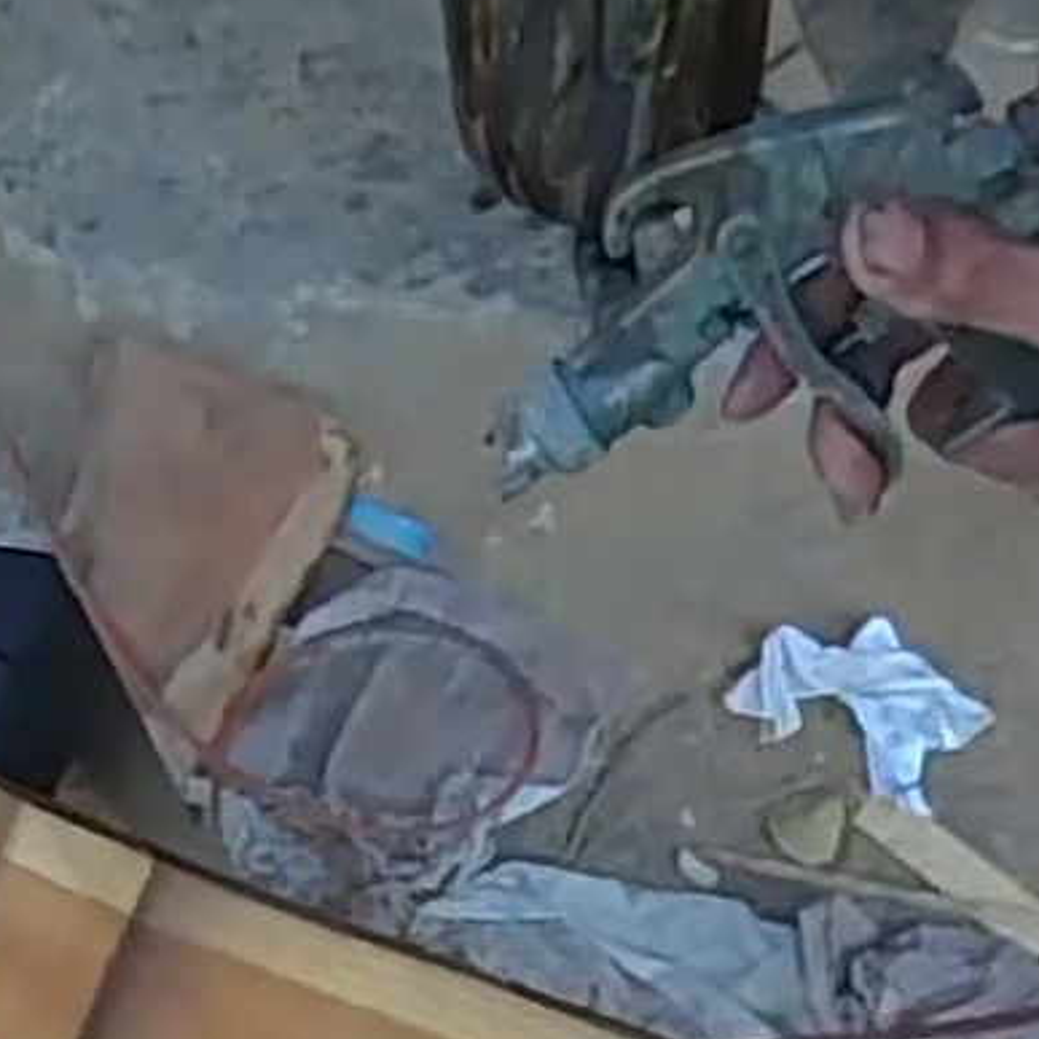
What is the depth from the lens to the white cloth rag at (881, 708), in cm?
151.9
